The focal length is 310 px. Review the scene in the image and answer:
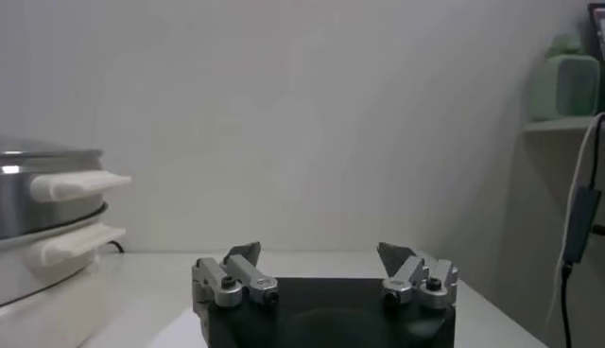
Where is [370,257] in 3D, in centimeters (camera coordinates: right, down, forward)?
(13.5, 16.8, 65.9)

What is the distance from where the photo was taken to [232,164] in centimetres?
65.6

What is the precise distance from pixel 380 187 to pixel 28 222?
578 mm

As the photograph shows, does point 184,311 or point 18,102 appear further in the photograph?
point 18,102

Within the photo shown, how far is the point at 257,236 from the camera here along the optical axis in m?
0.68

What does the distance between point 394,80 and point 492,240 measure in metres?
0.43

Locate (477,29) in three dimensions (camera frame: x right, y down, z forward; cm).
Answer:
(36.4, -31.3, 65.8)

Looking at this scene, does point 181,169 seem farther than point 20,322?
Yes

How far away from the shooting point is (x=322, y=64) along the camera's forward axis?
0.64 meters

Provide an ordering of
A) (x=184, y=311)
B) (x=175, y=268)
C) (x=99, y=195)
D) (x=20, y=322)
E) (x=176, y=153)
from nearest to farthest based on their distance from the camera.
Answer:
(x=20, y=322)
(x=99, y=195)
(x=184, y=311)
(x=175, y=268)
(x=176, y=153)

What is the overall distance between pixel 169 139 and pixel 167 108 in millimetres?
63

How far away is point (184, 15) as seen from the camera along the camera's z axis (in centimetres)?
62.3

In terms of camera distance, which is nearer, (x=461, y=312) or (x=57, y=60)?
(x=461, y=312)

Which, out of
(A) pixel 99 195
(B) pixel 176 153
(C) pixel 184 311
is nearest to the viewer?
(A) pixel 99 195

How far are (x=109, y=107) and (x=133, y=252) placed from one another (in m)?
0.31

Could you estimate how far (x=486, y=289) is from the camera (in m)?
0.74

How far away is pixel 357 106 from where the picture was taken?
25.97 inches

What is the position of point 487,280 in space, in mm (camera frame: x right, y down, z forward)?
(427, 242, 733)

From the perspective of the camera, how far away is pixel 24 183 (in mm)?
274

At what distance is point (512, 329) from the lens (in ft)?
1.31

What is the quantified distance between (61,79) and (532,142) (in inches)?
39.97

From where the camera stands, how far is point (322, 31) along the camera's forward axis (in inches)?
25.01

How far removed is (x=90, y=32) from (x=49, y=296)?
547mm
